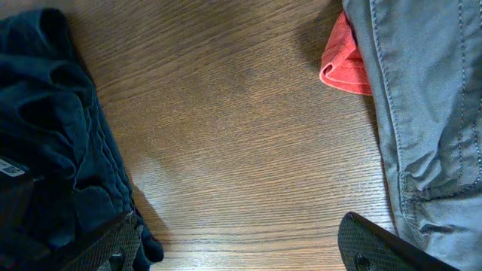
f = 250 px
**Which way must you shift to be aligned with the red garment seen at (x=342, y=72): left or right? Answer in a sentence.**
The lateral correction needed for the red garment seen at (x=342, y=72) is to the right.

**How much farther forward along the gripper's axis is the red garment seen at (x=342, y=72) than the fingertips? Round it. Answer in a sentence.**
For the fingertips to be even with the red garment seen at (x=342, y=72), the arm must advance 3 inches.

